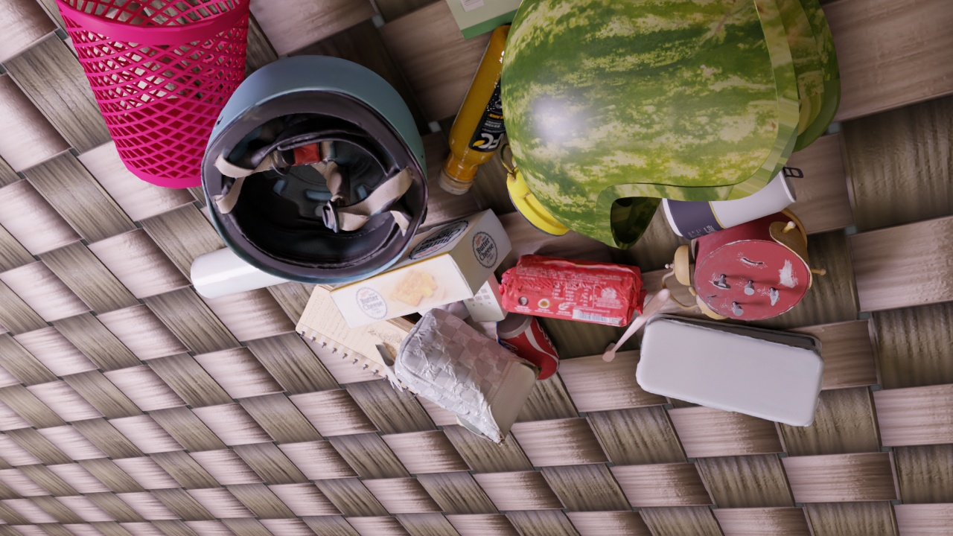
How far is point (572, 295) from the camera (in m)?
0.76
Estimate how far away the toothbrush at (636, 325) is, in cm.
83.3
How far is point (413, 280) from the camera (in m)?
0.78
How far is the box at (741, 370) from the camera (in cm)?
81.3
